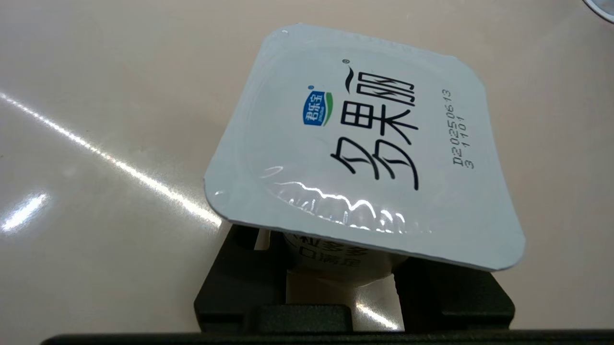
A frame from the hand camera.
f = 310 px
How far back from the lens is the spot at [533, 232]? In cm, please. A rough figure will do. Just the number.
16
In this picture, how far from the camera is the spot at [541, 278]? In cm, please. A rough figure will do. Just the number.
15
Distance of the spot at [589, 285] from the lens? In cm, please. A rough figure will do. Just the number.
15
